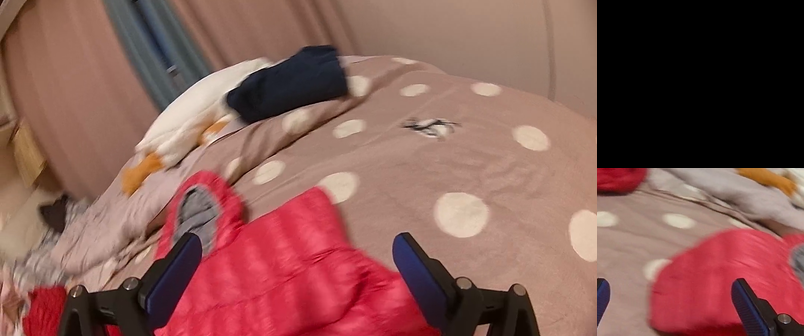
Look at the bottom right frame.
How far off is pixel <698, 194> from whoever took this picture in centimetres? Number only.
59.9
From the camera, how far is pixel <724, 173> in centimetres? Number only.
73.5
Estimate the distance between the camera and pixel <666, 302>. (in centimetres) Number only.
21.7
Depth estimate for pixel <699, 236>, please. (in centimetres) Number only.
41.9
